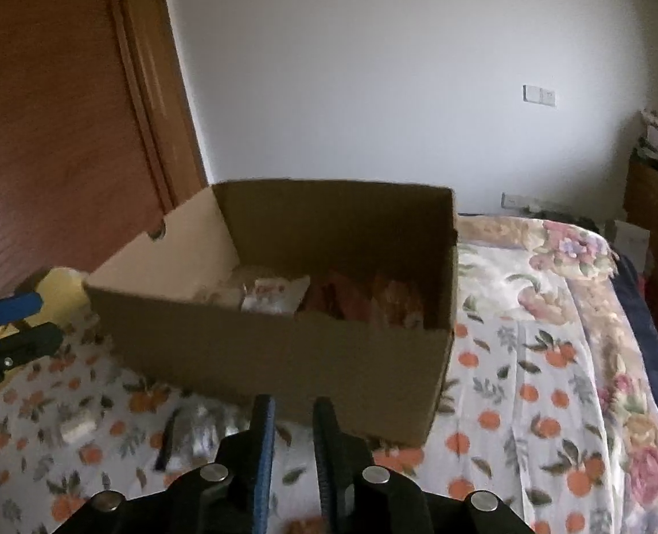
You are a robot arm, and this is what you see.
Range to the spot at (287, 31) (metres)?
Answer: The depth is 1.601 m.
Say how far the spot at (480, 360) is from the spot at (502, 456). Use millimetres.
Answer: ~107 mm
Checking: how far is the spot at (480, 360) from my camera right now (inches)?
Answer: About 12.5 in.
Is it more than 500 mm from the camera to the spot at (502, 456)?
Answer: no
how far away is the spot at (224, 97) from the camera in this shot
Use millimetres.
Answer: Depth: 1907 mm.
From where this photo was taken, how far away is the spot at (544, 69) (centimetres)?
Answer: 133.1 cm, roughly.
